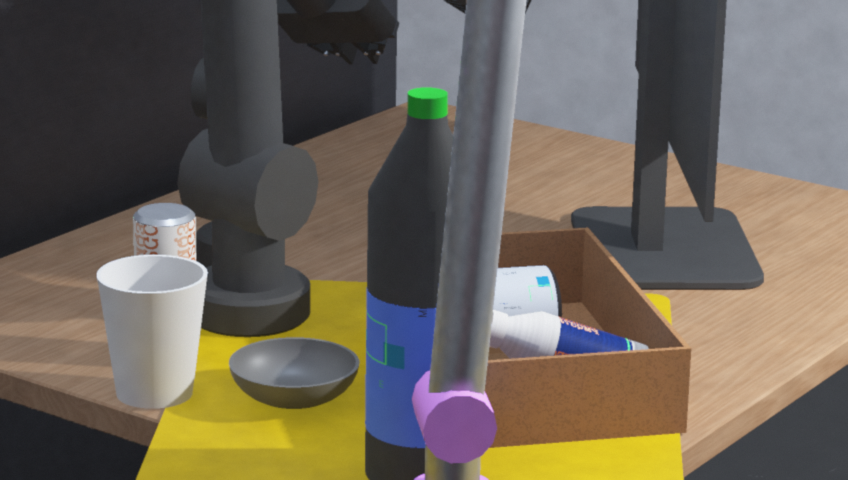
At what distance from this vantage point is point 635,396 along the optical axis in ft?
6.626

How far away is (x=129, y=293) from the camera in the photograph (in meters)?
2.022

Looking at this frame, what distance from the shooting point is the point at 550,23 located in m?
5.149

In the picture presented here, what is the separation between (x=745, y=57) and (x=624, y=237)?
8.669ft

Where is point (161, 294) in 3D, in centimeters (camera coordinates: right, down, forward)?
(-21.4, 4.4, 202.2)

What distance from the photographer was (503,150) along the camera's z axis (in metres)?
1.751

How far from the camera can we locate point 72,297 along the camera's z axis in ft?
7.590

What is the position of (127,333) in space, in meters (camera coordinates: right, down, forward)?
(-0.244, 0.077, 2.041)

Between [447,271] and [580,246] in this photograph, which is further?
[580,246]

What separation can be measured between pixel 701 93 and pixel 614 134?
298.6 cm

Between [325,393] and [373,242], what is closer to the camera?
[373,242]

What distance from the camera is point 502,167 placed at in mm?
1756

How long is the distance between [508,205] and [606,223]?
0.126 m

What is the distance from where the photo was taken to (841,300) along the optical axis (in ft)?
7.685

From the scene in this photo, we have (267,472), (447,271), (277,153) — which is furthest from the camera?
(277,153)

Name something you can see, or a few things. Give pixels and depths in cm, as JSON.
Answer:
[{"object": "monitor", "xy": [692, 135], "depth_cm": 225.5}]

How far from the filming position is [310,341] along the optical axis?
213.3 cm

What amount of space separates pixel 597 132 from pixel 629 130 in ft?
0.227
